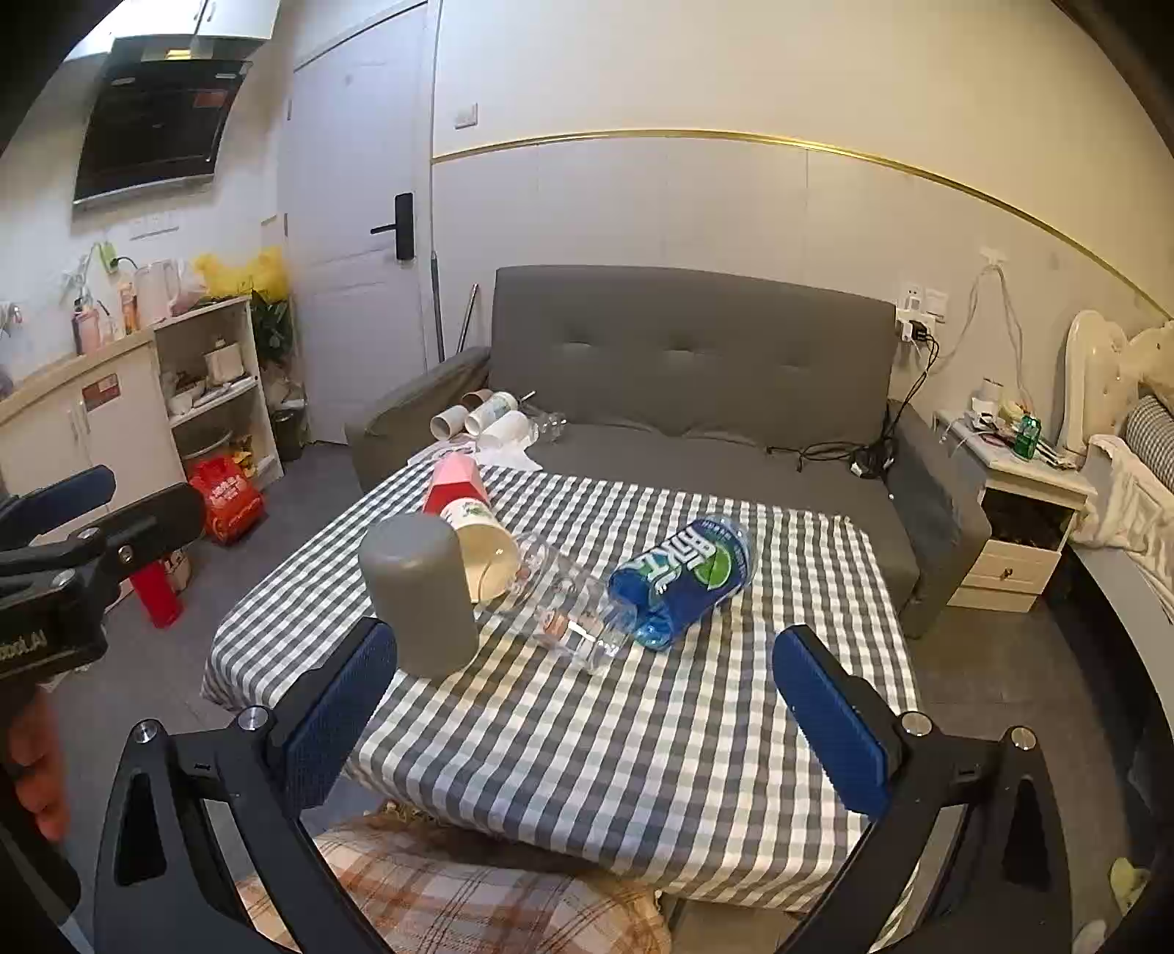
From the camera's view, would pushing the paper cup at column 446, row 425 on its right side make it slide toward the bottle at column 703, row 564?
No.

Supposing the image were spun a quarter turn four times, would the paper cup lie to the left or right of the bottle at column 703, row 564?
Left.

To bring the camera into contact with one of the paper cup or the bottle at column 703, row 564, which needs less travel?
The bottle.

